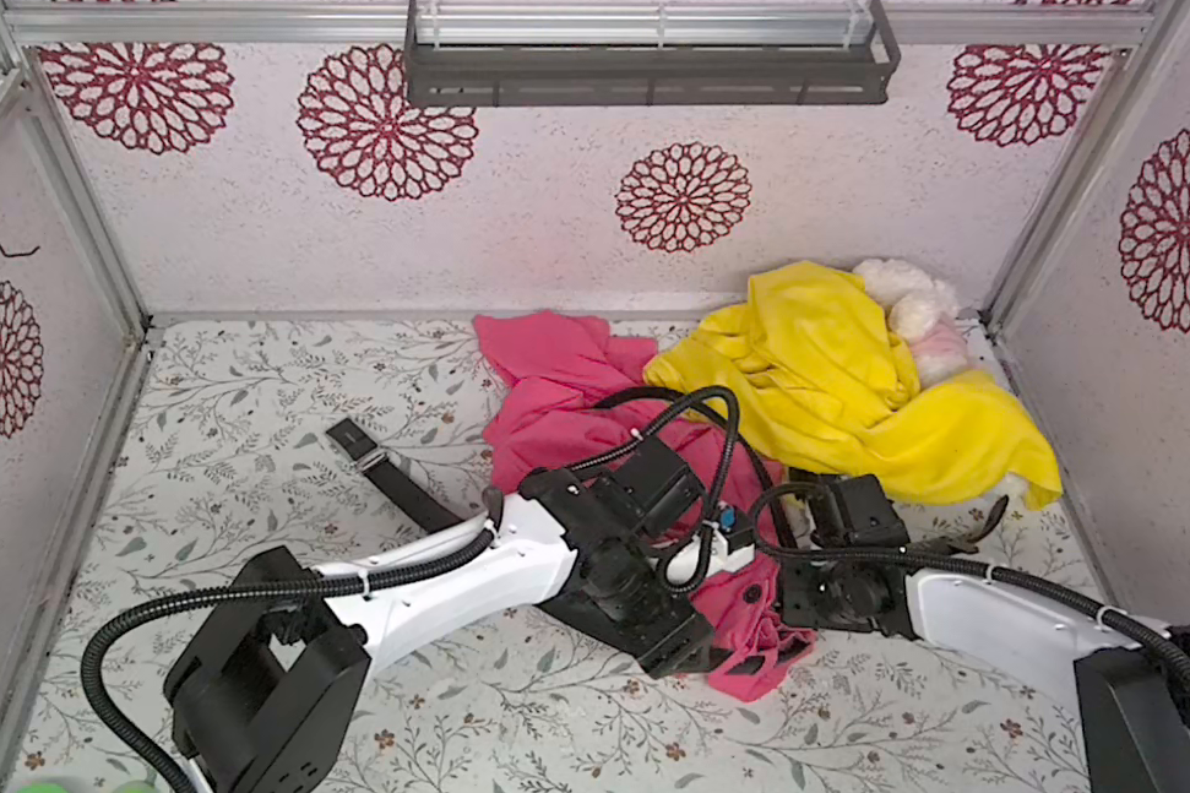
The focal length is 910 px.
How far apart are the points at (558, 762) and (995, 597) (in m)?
0.441
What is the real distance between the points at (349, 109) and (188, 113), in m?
0.184
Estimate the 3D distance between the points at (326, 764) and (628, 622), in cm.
32.1
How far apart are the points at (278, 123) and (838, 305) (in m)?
0.680
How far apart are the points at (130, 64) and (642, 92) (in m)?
0.558
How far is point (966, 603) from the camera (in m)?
0.610
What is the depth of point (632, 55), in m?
0.961
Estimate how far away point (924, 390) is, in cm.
99.2
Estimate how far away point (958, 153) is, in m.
1.093
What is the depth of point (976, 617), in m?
0.602
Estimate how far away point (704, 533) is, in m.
0.752
